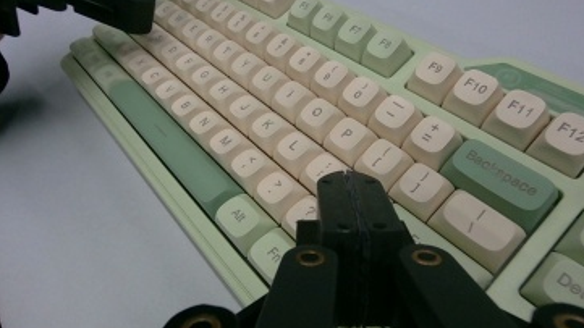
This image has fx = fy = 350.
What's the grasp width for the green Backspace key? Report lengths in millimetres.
18 mm
